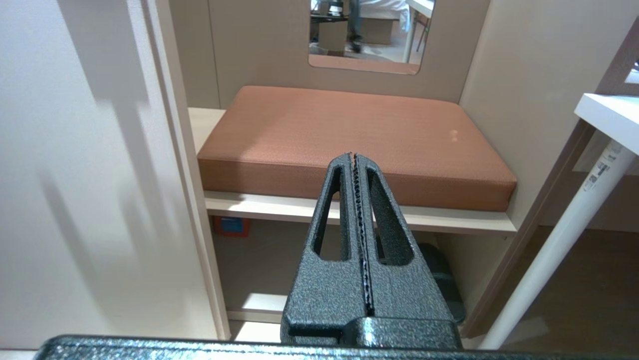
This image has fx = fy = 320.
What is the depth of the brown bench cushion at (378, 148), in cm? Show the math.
Real size ≈ 66.7 cm
Opposite edges: (208, 136), (500, 157)
Size in pixels = sqrt((500 - 208)^2 + (157 - 136)^2) = 293 px
Distance = focal length * real size / size in pixels = 320 * 66.7 / 293 = 72.8 cm
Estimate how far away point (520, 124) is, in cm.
68.3
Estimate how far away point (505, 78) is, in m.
0.758
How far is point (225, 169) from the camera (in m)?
0.675
